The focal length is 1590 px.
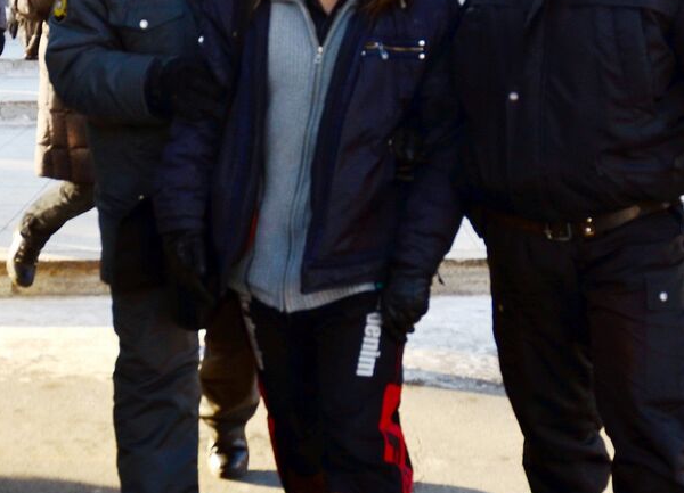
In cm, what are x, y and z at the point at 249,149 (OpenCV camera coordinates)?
(-21, -22, 354)

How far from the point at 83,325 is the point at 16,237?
1.47 feet

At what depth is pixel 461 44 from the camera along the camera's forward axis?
11.6ft

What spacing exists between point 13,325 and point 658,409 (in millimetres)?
3605

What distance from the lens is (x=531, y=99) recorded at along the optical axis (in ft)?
11.2

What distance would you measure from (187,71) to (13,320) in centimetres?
311

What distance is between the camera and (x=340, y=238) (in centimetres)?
344

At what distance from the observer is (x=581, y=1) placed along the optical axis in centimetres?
332

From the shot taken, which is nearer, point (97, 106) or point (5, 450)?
point (97, 106)

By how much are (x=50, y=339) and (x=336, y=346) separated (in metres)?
2.87

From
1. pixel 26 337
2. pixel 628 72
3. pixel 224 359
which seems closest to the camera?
pixel 628 72

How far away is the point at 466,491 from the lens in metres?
4.69

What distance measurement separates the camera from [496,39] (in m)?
3.46

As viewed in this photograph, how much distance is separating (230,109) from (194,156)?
14cm

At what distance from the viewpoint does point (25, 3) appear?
5.68 meters

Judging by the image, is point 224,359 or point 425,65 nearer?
point 425,65

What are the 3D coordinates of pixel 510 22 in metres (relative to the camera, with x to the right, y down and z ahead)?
(0.36, -0.48, 3.44)

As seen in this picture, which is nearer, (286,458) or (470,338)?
(286,458)

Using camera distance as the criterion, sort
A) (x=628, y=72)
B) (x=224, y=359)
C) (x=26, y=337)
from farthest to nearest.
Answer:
1. (x=26, y=337)
2. (x=224, y=359)
3. (x=628, y=72)

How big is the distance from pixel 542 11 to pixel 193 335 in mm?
1268

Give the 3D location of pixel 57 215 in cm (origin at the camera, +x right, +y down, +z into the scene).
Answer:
(-110, -12, 611)

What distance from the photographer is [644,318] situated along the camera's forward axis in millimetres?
3389

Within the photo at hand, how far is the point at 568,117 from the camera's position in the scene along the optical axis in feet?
11.0
